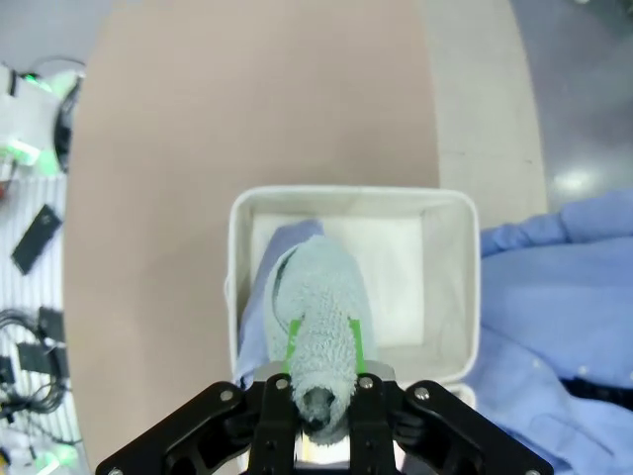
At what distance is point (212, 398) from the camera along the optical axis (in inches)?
3.81

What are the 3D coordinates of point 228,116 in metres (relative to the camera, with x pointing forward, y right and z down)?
(0.503, -0.133, -0.194)

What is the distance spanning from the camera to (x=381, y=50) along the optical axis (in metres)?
0.54

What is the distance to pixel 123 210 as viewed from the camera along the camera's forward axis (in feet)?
1.57

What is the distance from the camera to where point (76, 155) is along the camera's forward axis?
0.47 meters

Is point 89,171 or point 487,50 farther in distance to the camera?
point 487,50

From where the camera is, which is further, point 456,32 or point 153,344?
point 456,32

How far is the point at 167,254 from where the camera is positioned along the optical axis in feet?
1.59

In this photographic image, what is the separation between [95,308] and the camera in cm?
46.7

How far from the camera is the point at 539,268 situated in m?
0.49

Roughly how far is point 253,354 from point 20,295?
0.63 m

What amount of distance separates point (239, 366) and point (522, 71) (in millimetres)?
2048

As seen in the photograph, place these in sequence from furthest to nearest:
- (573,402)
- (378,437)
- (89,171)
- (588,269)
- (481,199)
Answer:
(481,199), (89,171), (588,269), (573,402), (378,437)

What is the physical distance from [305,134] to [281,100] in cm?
6.6

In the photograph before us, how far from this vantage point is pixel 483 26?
5.109 ft

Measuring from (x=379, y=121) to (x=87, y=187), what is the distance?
1.539 feet

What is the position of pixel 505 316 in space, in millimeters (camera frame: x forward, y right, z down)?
(509, 300, 112)

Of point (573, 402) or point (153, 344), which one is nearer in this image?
point (573, 402)

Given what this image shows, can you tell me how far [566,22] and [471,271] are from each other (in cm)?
253.8

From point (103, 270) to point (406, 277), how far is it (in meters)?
0.46

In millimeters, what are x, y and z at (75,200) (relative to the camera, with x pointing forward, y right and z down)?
(469, -379, -70)

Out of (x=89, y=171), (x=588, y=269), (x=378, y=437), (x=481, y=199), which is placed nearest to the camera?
(x=378, y=437)

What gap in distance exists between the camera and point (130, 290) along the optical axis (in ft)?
1.56
